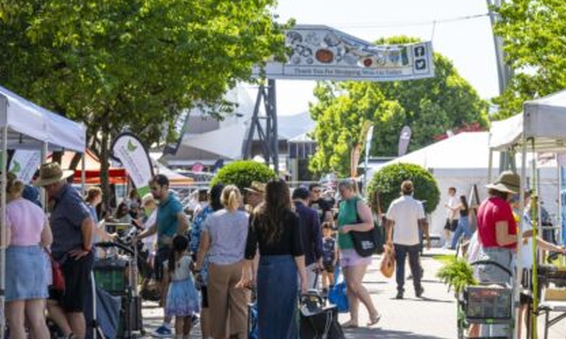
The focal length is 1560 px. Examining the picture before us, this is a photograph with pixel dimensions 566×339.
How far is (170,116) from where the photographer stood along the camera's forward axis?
40.1m

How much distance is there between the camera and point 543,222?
37.9m

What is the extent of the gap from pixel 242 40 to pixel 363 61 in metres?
25.2

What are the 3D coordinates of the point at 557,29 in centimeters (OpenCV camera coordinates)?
(615, -315, 3496)

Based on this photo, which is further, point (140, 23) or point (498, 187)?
point (140, 23)

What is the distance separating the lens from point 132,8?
29.3 meters

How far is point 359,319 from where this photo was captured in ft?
68.2

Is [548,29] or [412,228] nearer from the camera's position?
[412,228]

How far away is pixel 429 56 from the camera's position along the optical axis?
5597 centimetres

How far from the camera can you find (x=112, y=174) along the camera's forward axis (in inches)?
1610

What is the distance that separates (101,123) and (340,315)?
17309mm

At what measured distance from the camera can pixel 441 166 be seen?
45268mm

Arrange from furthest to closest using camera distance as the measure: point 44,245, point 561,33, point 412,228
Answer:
point 561,33 > point 412,228 > point 44,245

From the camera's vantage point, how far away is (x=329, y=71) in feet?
179

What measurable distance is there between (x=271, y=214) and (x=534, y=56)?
24594 millimetres

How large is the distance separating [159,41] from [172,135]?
1967 cm

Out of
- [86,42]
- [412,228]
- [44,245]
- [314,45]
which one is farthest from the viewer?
[314,45]

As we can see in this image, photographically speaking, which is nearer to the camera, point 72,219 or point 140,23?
point 72,219

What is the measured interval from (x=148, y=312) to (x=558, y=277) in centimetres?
1109

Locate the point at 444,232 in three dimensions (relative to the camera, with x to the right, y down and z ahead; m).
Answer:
(5.12, 1.99, 49.52)

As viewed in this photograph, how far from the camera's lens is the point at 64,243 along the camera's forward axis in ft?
46.7

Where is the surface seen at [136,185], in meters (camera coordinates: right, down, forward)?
(-2.20, 0.25, 23.61)

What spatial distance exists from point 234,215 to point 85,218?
1.82 meters
